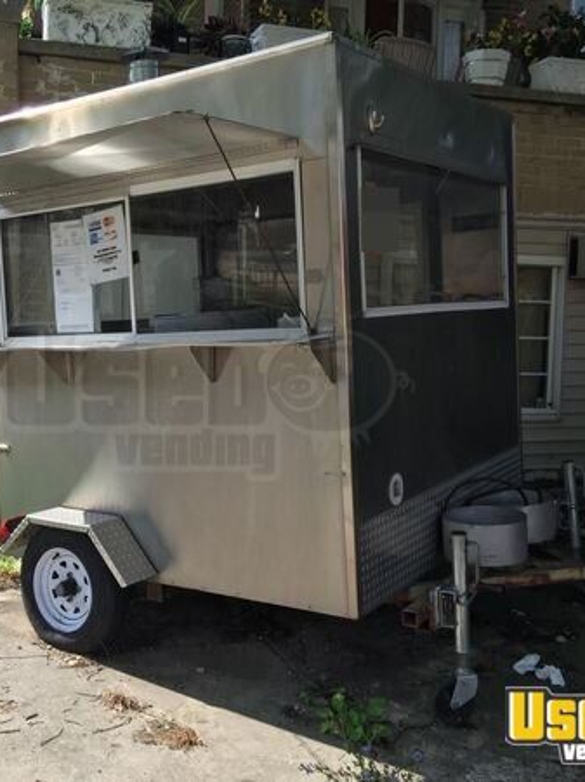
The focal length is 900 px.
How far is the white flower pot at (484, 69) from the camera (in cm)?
677.7
